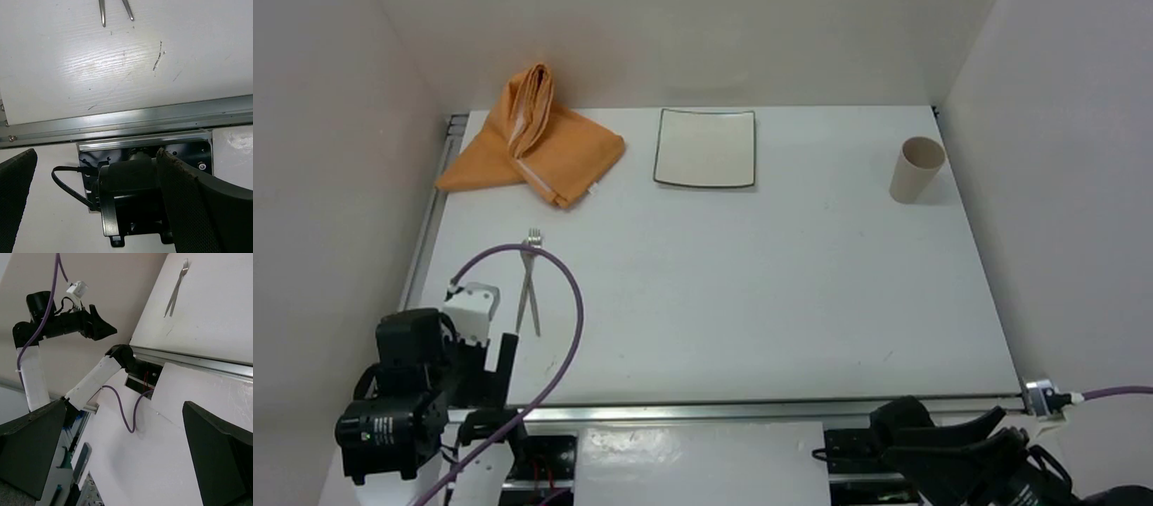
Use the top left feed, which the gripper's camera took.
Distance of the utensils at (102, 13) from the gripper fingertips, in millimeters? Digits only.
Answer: 229
